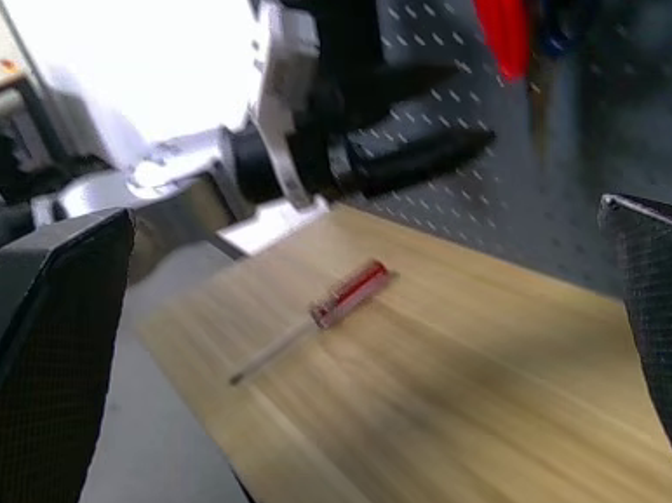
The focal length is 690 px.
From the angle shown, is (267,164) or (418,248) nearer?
(267,164)

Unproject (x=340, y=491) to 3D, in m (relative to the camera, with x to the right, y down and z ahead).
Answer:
(0.002, 0.151, 0.450)

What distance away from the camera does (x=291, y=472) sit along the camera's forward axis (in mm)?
481

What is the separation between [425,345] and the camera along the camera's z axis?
0.551 metres

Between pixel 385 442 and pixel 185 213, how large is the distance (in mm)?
208

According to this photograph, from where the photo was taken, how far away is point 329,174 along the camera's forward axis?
391 millimetres

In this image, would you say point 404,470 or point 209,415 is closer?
point 404,470

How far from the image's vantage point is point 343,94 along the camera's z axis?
37.9 centimetres

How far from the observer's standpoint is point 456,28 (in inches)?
18.90

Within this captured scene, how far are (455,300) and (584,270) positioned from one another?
11.1 cm

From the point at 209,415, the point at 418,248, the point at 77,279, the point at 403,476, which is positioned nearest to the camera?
the point at 77,279

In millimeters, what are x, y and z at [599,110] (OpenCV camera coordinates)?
(160, -86, 415)

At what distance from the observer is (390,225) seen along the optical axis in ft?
2.468

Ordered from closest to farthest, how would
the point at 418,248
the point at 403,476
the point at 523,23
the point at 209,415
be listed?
the point at 523,23, the point at 403,476, the point at 209,415, the point at 418,248

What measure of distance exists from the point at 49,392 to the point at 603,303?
502 mm

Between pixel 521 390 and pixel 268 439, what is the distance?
18.4 centimetres

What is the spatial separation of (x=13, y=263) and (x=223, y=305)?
0.649 meters

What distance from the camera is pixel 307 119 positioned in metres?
0.377

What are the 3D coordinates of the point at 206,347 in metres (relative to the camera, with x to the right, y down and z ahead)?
(-0.124, 0.090, 0.659)

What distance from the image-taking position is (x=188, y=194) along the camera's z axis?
38.8cm

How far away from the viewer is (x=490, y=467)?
0.427m

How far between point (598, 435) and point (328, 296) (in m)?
0.281

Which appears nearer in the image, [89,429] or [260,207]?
[89,429]
